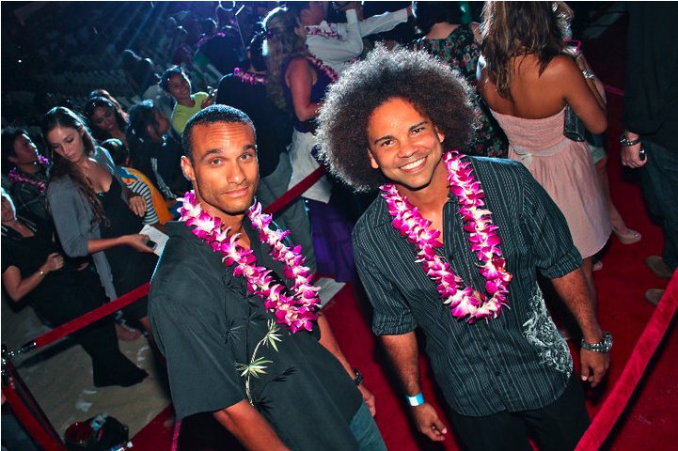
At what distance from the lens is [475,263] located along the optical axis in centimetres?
193

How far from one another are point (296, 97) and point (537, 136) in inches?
72.3

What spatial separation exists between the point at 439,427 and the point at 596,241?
1321 millimetres

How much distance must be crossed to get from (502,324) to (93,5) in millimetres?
16236

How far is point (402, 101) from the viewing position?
191cm

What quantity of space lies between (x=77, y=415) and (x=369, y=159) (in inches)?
137

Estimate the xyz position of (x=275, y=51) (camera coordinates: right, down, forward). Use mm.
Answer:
(-467, -1273, 3982)

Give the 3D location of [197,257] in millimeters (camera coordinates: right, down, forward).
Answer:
(-473, 109, 1830)

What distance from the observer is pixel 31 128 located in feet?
31.0

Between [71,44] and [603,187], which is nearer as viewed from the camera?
[603,187]

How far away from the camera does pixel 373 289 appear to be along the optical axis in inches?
81.5

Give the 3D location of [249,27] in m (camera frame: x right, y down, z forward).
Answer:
(-1.12, -2.48, 6.82)

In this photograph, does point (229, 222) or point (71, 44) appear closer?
point (229, 222)

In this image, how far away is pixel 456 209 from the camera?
76.9 inches

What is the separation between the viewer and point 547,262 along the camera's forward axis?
195 centimetres

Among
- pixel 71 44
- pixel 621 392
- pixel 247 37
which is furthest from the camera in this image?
pixel 71 44

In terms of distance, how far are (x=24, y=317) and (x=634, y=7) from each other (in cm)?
632

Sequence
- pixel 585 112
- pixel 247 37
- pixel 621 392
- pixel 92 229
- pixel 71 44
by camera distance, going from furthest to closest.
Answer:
pixel 71 44
pixel 247 37
pixel 92 229
pixel 585 112
pixel 621 392

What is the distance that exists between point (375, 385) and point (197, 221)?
2.09 meters

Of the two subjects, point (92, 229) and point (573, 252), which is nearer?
point (573, 252)

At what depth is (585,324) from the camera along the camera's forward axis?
205 centimetres

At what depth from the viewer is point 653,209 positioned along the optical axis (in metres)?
3.23

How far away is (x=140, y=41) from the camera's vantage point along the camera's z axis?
12133mm
